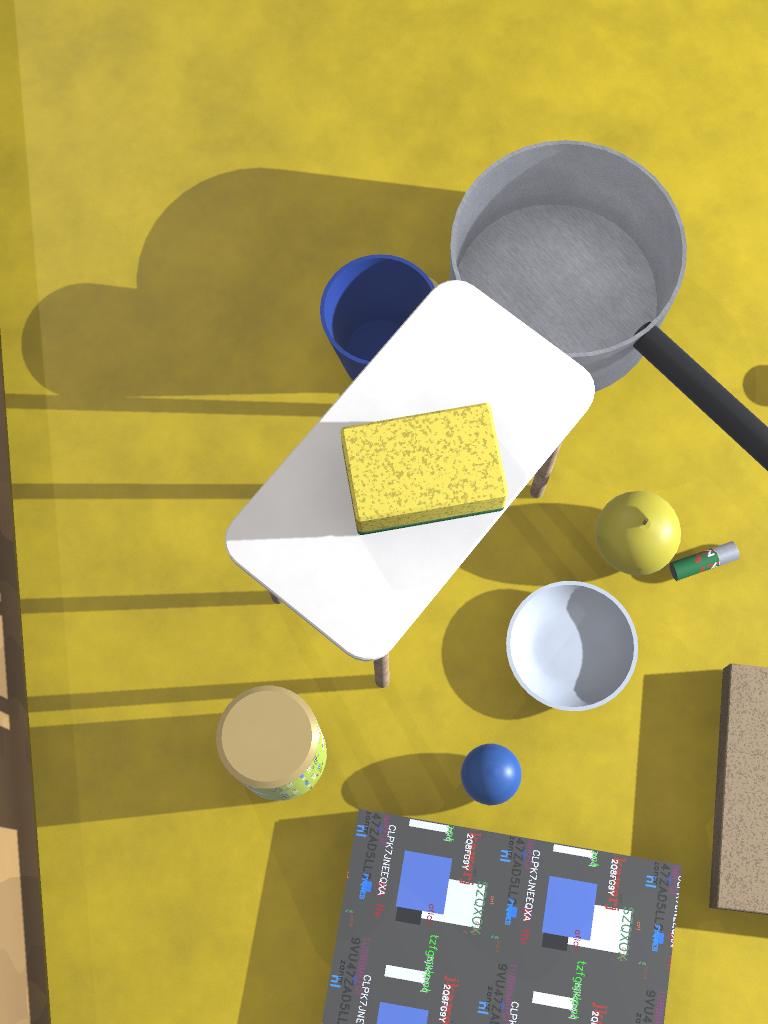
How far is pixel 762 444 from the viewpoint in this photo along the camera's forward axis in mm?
991

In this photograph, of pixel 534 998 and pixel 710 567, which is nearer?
pixel 534 998

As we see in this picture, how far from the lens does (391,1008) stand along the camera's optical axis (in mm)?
985

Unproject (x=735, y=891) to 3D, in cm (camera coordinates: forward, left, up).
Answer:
(100.0, -24.1, -26.0)

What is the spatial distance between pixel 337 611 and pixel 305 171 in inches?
17.83

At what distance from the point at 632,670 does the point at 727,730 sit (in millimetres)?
78

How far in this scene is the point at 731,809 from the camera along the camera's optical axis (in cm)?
101.5

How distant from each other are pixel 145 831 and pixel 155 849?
0.01m

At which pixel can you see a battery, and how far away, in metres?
(704, 560), 1.074 metres

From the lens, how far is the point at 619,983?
98.8 centimetres

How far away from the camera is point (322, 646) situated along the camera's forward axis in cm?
107.4

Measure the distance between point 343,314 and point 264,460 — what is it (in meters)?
0.12

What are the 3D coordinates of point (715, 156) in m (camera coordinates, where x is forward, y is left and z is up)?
(1.175, -0.266, 0.286)

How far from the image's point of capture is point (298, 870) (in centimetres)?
103.3

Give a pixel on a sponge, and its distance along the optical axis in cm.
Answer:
(424, 468), 85.4 cm

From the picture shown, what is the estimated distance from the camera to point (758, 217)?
1.16 m

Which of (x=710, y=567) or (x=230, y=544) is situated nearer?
(x=230, y=544)

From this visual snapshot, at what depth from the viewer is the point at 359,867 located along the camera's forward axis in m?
1.01

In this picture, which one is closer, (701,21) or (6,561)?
(6,561)
